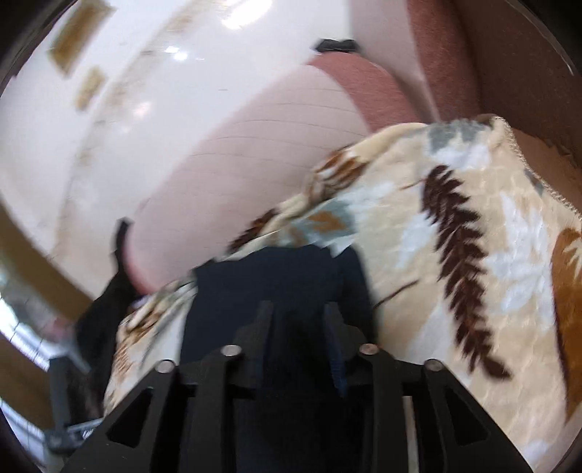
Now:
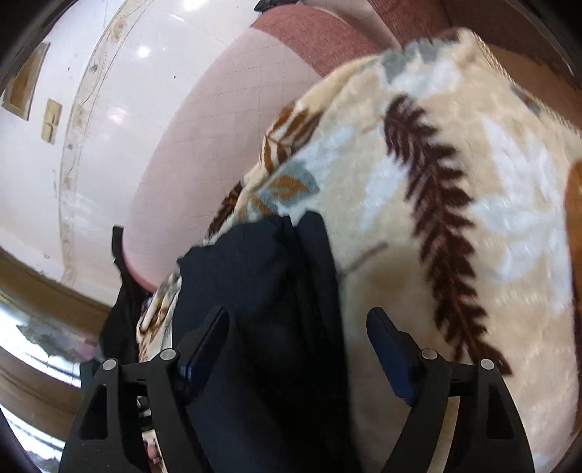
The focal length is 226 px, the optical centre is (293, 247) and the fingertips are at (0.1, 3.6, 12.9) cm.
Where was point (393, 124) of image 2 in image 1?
[431, 187]
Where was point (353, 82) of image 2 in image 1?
[400, 144]
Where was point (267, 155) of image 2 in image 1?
[310, 190]
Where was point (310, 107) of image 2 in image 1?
[360, 157]
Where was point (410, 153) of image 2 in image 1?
[442, 213]
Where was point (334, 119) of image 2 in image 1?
[378, 172]
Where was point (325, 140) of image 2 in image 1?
[368, 189]
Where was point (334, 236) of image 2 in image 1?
[369, 271]
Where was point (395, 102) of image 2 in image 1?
[435, 170]
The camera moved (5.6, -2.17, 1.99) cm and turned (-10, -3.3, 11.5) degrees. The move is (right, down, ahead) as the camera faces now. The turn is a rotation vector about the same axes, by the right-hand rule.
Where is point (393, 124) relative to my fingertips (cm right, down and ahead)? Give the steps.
Same point in image 1: (431, 187)
Lens distortion: too large to triangulate
Depth by eye ≈ 17.4 cm
Right of the camera ≈ 9.4 cm
Down from the camera ≈ -11.5 cm
From the fingertips = (right, down, depth) - fingertips = (9.4, -11.5, 17.4) - (0.1, 3.6, 12.9) = (9.3, -15.1, 4.5) cm
Would the fingertips close on that exact spot? no
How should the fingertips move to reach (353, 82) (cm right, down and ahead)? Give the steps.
Same point in image 1: (400, 144)
Lens distortion: too large to triangulate
Depth by eye ≈ 20.9 cm
Right of the camera ≈ 7.1 cm
Down from the camera ≈ -19.7 cm
From the fingertips = (right, down, depth) - fingertips = (7.1, -19.7, 20.9) - (0.1, 3.6, 12.9) = (7.0, -23.3, 8.0) cm
Would the fingertips close on that exact spot? no
